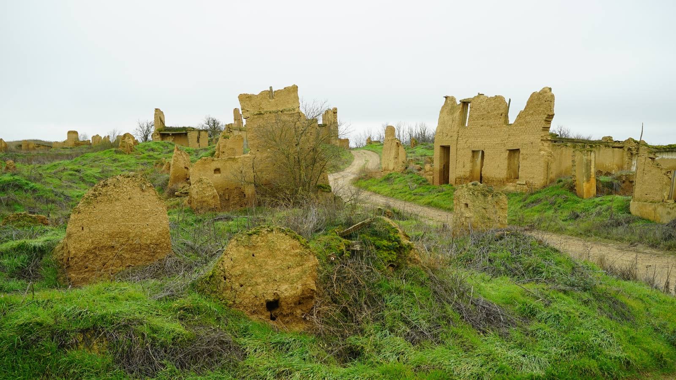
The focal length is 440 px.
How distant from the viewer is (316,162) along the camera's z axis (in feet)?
45.2

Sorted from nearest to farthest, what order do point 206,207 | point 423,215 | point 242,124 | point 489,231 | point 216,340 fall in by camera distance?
1. point 216,340
2. point 489,231
3. point 206,207
4. point 423,215
5. point 242,124

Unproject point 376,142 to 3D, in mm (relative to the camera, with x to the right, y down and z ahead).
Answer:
(4568, -5729, 52500)

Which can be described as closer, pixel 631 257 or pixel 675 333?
pixel 675 333

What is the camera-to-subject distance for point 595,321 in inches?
236

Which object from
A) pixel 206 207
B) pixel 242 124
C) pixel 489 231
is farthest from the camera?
pixel 242 124

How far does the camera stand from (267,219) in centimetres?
777

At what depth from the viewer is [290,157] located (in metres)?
13.4

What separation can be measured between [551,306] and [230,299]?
175 inches

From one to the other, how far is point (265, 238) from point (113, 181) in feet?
8.36

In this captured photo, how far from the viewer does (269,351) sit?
451 cm

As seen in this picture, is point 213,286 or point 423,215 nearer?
point 213,286

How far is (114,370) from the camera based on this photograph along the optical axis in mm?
3910

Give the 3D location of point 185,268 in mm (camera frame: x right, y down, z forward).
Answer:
(-2086, 1079, 6020)

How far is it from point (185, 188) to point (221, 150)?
2.07 metres

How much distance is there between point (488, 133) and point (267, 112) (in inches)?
367

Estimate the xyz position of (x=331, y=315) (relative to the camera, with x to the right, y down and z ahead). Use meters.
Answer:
(-0.07, 1.50, 5.23)

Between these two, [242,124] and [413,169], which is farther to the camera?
[242,124]

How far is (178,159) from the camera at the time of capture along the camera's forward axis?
54.3 ft

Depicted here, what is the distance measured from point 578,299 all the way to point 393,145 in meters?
18.8

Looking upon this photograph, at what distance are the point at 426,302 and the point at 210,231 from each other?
3845mm

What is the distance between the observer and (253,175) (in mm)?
13656

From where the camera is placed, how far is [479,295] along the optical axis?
19.9 feet
